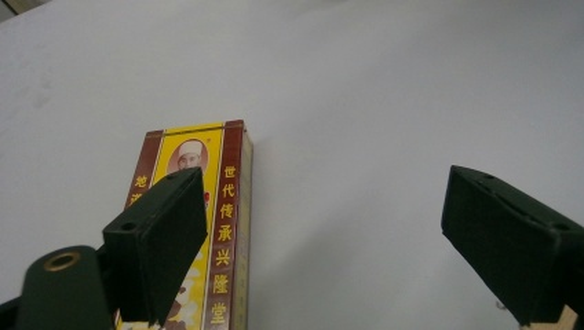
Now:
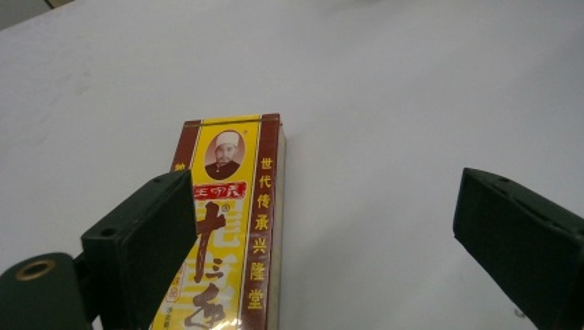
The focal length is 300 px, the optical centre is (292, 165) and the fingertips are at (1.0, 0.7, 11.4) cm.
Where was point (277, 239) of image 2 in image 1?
[243, 249]
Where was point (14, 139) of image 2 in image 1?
out of view
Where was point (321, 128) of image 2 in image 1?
[288, 132]
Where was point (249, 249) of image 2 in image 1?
[212, 261]
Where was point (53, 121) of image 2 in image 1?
[10, 137]
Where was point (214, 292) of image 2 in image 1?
[176, 309]
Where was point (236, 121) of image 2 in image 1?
[199, 130]
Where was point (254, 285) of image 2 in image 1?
[217, 298]
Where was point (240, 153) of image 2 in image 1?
[203, 162]
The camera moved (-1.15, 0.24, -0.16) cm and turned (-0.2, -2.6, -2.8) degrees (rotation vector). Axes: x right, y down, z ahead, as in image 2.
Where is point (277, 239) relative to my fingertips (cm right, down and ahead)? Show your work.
In image 1: (243, 249)
Lens distortion: small
With the camera's turn undone = (243, 249) rotated by (0.2, 2.6, 2.8) degrees = (253, 245)
Disparity in x = 253 - 277 = -24 px
Pixels from centre = 253 - 292 = -39 px
Depth = (focal length * move right - pixels from centre * move ahead) / disparity = (300 * (-1.15) - (-39) * (-0.16)) / (-24) = (-345 - 6.24) / (-24) = -351.24 / (-24) = 14.6 cm
Right of the camera = (x - centre x) * depth / focal length = (277 - 292) * 14.6 / 300 = -0.7 cm
Down from the camera = (y - centre y) * depth / focal length = (239 - 165) * 14.6 / 300 = 3.6 cm
From the fingertips = (right, down, depth) - fingertips = (-0.7, 3.6, 14.6) - (1.0, 0.7, 11.4) = (-1.7, 2.9, 3.2) cm
Would the fingertips close on that exact spot? no
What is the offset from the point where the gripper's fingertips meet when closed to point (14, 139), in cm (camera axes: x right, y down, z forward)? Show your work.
In image 1: out of view, so can't triangulate
Depth by eye: about 22.9 cm
Right of the camera: about -21.5 cm
Down from the camera: about -2.0 cm
From the fingertips = (right, down, depth) - fingertips = (-21.5, -2.0, 22.9) - (1.0, 0.7, 11.4) = (-22.5, -2.7, 11.5) cm
Would the fingertips close on that exact spot? no
